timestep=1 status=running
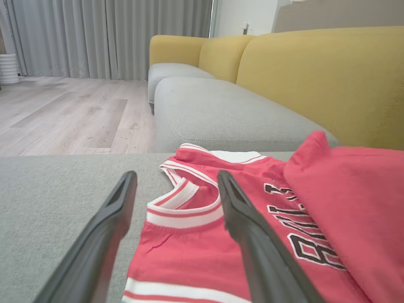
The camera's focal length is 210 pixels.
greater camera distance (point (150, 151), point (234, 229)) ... point (150, 151)
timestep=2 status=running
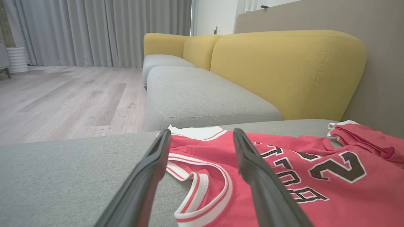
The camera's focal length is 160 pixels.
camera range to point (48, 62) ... 275 cm
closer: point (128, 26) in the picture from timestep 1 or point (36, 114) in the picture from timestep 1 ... point (36, 114) in the picture from timestep 1
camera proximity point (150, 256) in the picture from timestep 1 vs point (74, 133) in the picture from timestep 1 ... point (150, 256) in the picture from timestep 1
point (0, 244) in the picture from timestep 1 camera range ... 16 cm
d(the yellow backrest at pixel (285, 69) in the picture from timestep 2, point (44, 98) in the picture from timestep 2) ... 197 cm
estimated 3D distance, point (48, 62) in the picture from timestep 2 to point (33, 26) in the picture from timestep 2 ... 60 cm
